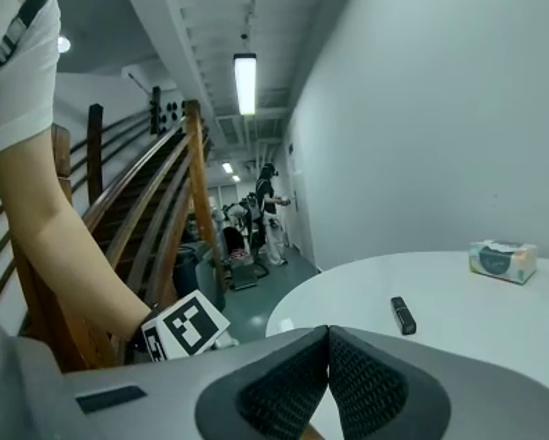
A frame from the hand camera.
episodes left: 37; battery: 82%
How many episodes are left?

37 episodes

Assess if the tissue box at <504, 260> is at a larger distance from the camera than the point at <448, 248>. Answer in JSON.

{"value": false}

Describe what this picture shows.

A gripper is at a round white table holding a small black object and a tissue box, with an arm wearing a marker cube, a wooden-railed staircase and people in a hallway beyond.

Where along the depth axis is the point at <506, 360>, counting from the camera, in cm? No need to be exact. Answer in JSON.

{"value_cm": 11}

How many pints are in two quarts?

Four pints

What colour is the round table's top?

White

Could you check which is nearer to the camera, the small black stick at <401, 316> or the point at <491, 220>? Answer in JSON.

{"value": "small black stick at <401, 316>"}

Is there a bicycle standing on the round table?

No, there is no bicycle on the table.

